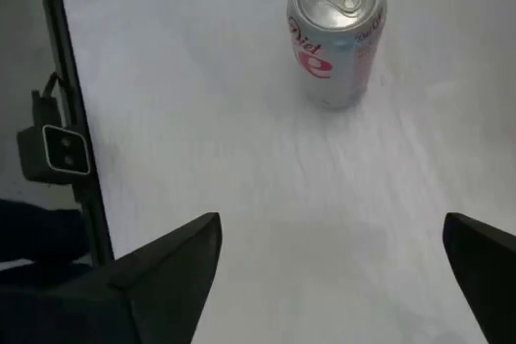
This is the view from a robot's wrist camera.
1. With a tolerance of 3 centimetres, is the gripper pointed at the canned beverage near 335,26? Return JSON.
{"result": false}
